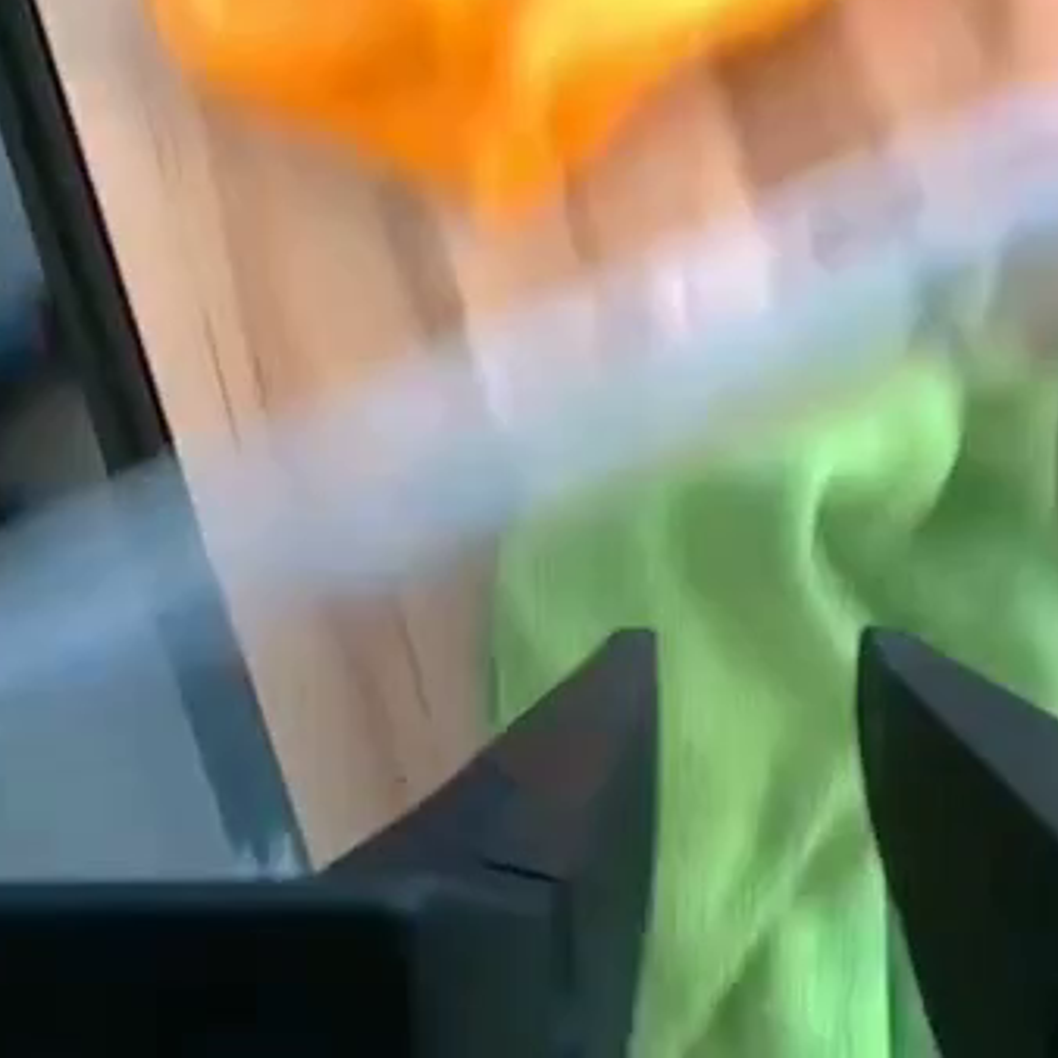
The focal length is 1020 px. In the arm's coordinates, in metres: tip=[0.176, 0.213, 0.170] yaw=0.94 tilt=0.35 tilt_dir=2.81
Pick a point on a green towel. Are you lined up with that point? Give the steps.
Green towel: at (868, 521)
Spot straight below the gripper: (785, 558)
Error right in the picture ~ 0.022 m
Error up in the picture ~ 0.010 m
Picture right, in the arm's axes = (cos(yaw), sin(yaw)) = (cos(0.94), sin(0.94)) = (0.590, 0.808)
Picture up, in the arm's axes = (-sin(yaw), cos(yaw)) = (-0.808, 0.590)
Move = error right * picture right + error up * picture up = 0.022 * (0.590, 0.808) + 0.010 * (-0.808, 0.590) = (0.005, 0.024) m
Target = tip + move = (0.176, 0.213) + (0.005, 0.024) = (0.181, 0.237) m
Distance to move = sqrt(0.005**2 + 0.024**2) = 0.025 m
Lined up (within 0.02 m)? 0.025 >= 0.02, so no
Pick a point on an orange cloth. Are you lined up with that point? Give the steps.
Orange cloth: at (458, 45)
Spot straight below the gripper: (785, 558)
Error right in the picture ~ -0.079 m
Error up in the picture ~ 0.127 m
Picture right, in the arm's axes = (cos(yaw), sin(yaw)) = (cos(0.94), sin(0.94)) = (0.590, 0.808)
Picture up, in the arm's axes = (-sin(yaw), cos(yaw)) = (-0.808, 0.590)
Move = error right * picture right + error up * picture up = -0.079 * (0.590, 0.808) + 0.127 * (-0.808, 0.590) = (-0.149, 0.011) m
Target = tip + move = (0.176, 0.213) + (-0.149, 0.011) = (0.027, 0.224) m
Distance to move = sqrt((-0.149)**2 + 0.011**2) = 0.149 m
Lined up (within 0.02 m)? 0.149 >= 0.02, so no
